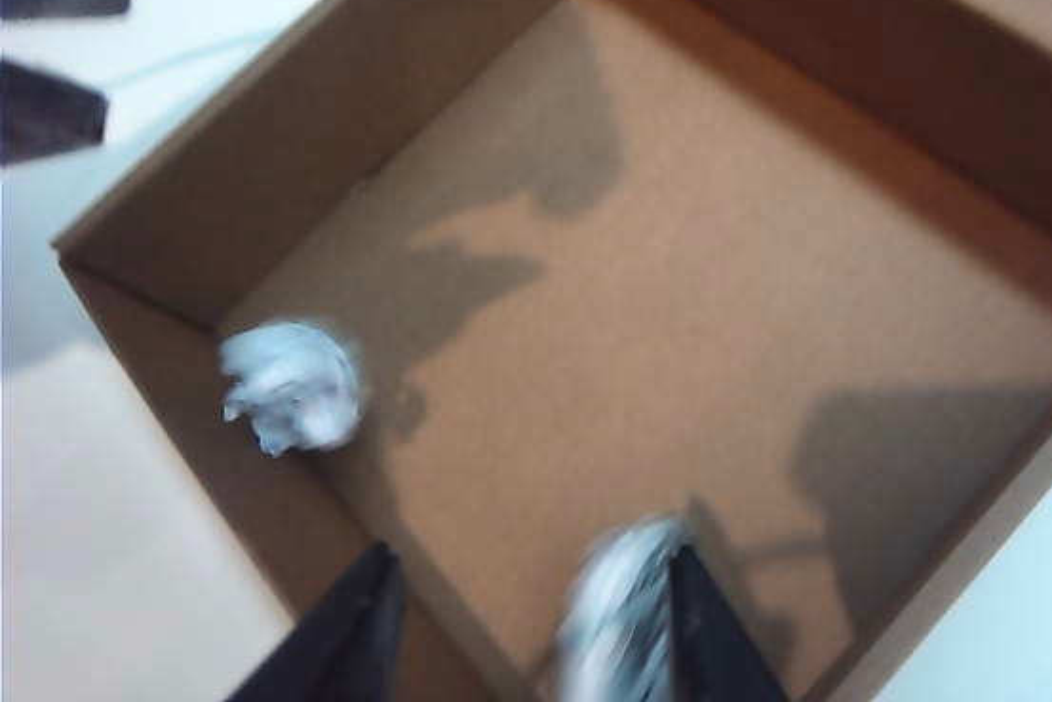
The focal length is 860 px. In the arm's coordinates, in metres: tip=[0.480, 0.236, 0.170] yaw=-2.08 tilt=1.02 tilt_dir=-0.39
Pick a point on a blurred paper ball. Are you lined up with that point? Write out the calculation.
Blurred paper ball: pixel (619, 611)
Where the gripper would land if lowered vertically: (668, 628)
Offset right in the picture ≈ -0.010 m
Offset up in the picture ≈ 0.003 m
Picture right, in the arm's axes = (cos(yaw), sin(yaw)) = (cos(-2.08), sin(-2.08)) = (-0.487, -0.873)
Picture up, in the arm's axes = (-sin(yaw), cos(yaw)) = (0.873, -0.487)
Move = offset right × picture right + offset up × picture up = -0.010 × (-0.487, -0.873) + 0.003 × (0.873, -0.487) = (0.007, 0.007) m
Goal = tip + move = (0.480, 0.236) + (0.007, 0.007) = (0.487, 0.243) m
Length of the move = √(0.007² + 0.007²) = 0.010 m
Lined up (within 0.02 m)? 0.010 < 0.02, so yes
